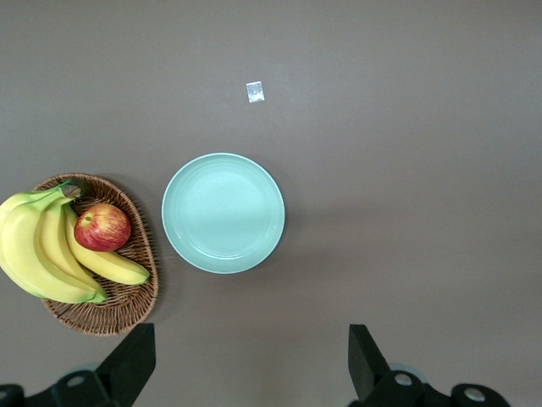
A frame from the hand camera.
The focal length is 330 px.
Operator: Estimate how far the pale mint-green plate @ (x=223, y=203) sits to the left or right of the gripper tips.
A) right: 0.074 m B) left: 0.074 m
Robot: B
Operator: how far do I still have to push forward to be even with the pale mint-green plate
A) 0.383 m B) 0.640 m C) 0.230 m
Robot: A
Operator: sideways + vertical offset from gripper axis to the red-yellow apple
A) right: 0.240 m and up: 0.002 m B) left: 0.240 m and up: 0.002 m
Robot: B
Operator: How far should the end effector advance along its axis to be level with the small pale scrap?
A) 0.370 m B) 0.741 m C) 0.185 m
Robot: A
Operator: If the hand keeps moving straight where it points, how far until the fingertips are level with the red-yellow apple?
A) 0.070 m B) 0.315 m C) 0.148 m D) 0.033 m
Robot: B
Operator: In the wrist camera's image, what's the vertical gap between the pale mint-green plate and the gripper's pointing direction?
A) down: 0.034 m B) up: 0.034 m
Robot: B
